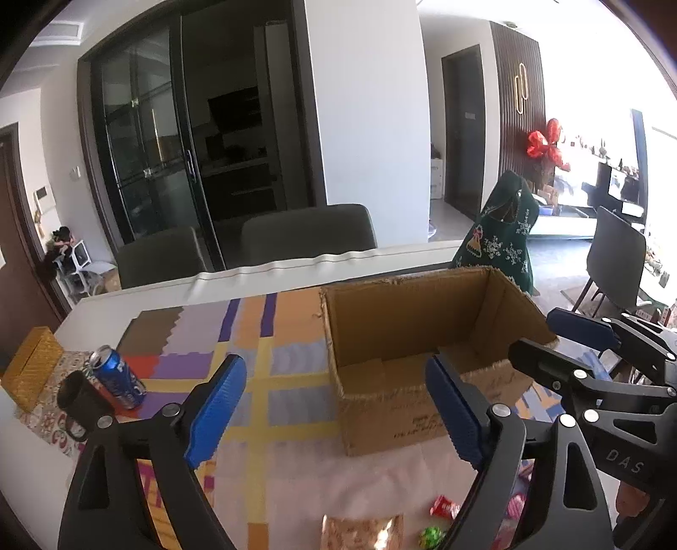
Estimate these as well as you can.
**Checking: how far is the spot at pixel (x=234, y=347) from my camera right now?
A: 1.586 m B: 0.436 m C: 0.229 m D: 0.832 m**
B

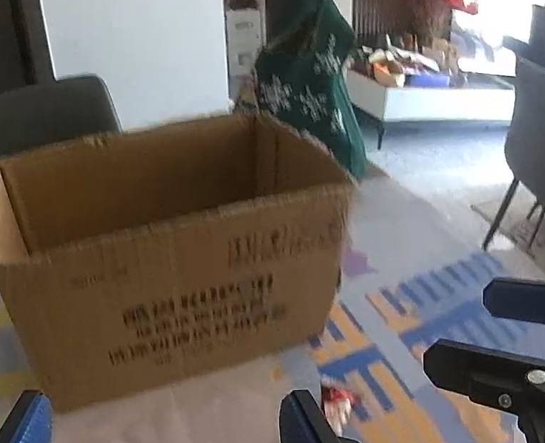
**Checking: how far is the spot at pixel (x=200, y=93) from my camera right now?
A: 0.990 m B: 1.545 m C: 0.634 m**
B

